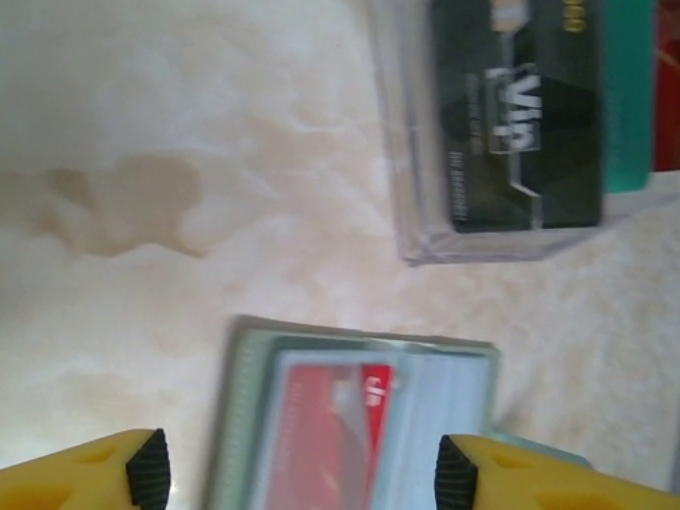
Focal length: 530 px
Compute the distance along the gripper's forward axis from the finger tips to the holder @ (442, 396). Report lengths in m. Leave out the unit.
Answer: 0.108
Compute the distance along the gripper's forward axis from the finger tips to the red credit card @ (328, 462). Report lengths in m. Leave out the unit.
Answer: 0.060
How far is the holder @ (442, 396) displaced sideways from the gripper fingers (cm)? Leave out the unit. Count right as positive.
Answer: +5.9
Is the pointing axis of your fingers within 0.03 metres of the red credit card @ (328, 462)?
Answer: no
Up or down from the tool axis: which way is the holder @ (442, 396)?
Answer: down
